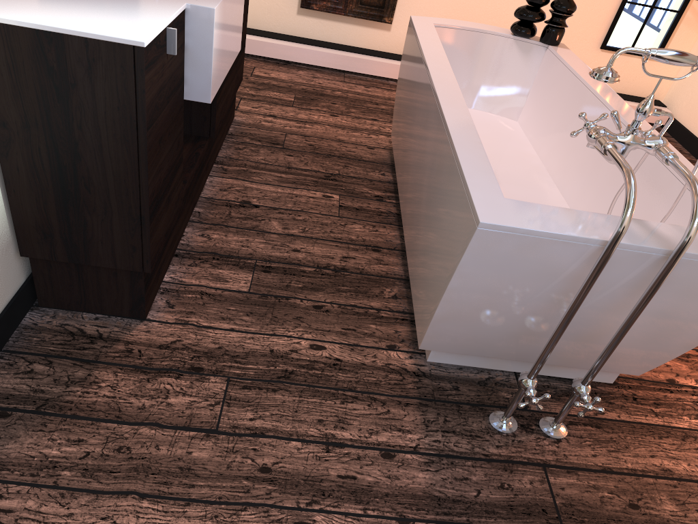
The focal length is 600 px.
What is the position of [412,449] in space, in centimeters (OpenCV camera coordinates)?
(17, 45, 167)

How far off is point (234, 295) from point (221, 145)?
1184 millimetres

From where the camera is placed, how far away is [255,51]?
4213mm

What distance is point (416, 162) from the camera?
2.23m

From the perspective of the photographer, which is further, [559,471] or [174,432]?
[559,471]

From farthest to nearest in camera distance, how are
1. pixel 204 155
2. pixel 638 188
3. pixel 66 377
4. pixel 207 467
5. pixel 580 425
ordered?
pixel 204 155 > pixel 638 188 > pixel 580 425 > pixel 66 377 > pixel 207 467

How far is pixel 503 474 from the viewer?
166cm

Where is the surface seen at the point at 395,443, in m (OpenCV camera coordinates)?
(0.13, 0.44, 1.68)

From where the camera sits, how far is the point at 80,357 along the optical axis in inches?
67.8

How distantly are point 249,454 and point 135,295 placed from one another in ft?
2.02

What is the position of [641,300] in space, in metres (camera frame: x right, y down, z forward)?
(0.71, 0.03, 1.46)

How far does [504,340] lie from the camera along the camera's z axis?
1.77 meters

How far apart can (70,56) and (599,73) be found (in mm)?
1196

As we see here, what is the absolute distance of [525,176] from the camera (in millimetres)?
2564

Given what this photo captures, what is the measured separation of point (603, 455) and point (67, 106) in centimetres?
172

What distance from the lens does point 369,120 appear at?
3.64 m

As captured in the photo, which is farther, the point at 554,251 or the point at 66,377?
the point at 66,377

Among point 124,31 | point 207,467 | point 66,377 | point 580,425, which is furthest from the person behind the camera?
point 580,425

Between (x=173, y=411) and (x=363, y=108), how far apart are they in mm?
2658

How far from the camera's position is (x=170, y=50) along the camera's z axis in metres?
1.53

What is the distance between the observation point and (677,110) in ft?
14.6

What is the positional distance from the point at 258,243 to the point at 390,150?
4.18 feet

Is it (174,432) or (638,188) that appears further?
(638,188)
